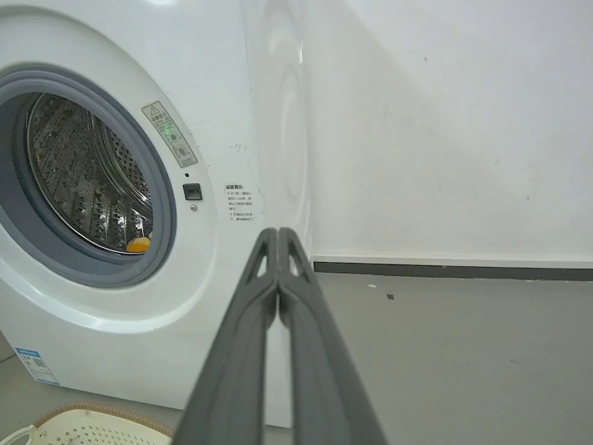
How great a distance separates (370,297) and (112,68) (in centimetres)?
80.4

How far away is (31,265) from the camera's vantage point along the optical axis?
49.3 centimetres

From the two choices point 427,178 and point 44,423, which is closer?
point 44,423

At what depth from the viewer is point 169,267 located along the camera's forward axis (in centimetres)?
44.5

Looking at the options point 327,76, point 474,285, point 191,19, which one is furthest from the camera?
point 474,285

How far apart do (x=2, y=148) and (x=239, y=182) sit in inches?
16.09

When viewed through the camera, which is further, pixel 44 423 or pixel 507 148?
pixel 507 148

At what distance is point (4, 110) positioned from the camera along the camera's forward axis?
38.8cm

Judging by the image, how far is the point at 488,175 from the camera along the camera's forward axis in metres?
0.805

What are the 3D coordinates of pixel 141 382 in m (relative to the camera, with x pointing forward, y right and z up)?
(0.564, -0.300, -0.312)

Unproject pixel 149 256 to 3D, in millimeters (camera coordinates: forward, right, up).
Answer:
(434, -217, -51)

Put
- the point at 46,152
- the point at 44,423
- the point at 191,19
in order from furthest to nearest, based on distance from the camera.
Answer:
the point at 46,152 > the point at 44,423 > the point at 191,19

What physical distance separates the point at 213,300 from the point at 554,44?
874 millimetres

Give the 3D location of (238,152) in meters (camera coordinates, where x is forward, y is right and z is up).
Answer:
(0.327, -0.063, 0.077)

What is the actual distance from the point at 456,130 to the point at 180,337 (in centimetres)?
76.9

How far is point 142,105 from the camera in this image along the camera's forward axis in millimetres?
338

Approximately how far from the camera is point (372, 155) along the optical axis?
0.825 m

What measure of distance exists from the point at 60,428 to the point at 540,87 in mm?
1175

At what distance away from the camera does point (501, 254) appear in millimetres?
887

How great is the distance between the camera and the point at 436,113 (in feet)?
2.500

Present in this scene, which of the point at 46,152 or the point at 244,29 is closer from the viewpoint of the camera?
the point at 244,29

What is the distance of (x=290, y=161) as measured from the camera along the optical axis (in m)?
0.520

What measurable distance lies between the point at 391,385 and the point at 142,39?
2.396 feet
